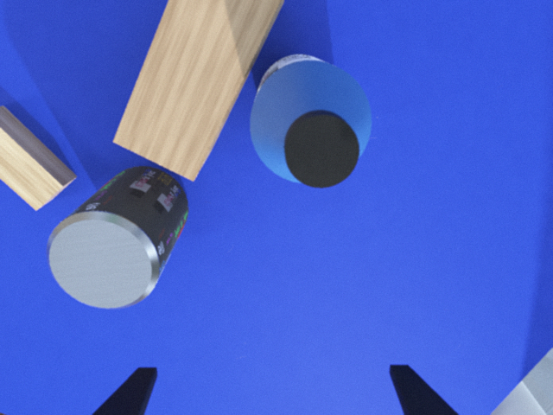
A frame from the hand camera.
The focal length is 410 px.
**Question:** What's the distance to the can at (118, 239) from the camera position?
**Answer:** about 0.262 m

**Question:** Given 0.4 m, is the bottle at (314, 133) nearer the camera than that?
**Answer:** yes

